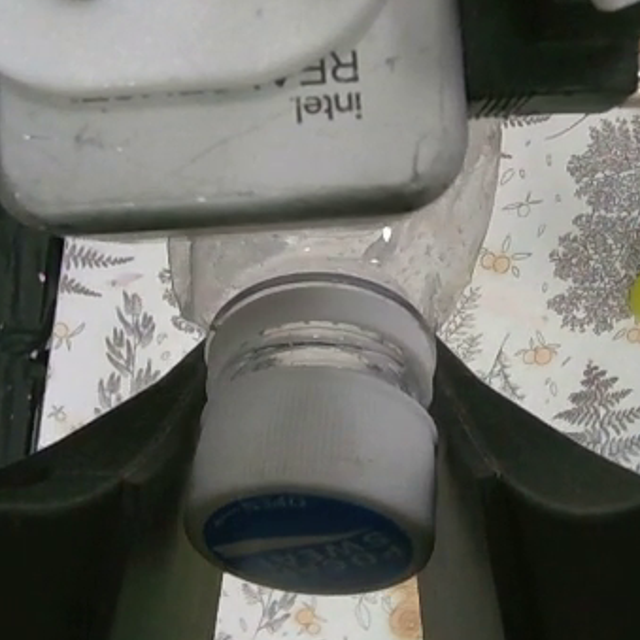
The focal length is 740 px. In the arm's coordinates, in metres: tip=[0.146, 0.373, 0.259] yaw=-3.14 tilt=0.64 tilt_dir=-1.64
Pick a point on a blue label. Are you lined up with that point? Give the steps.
Blue label: at (301, 544)
Spot straight below the gripper: (322, 337)
Error right in the picture ≈ -0.005 m
Error up in the picture ≈ -0.001 m
Picture right, in the arm's axes = (cos(yaw), sin(yaw)) = (cos(-3.14), sin(-3.14)) = (-1.000, -0.002)
Picture up, in the arm's axes = (-sin(yaw), cos(yaw)) = (0.002, -1.000)
Move = error right × picture right + error up × picture up = -0.005 × (-1.000, -0.002) + (-0.001) × (0.002, -1.000) = (0.005, 0.001) m
New position = tip + move = (0.146, 0.373) + (0.005, 0.001) = (0.151, 0.374) m
Length of the move = √(0.005² + 0.001²) = 0.005 m
Lined up (within 0.02 m)? 0.005 < 0.02, so yes
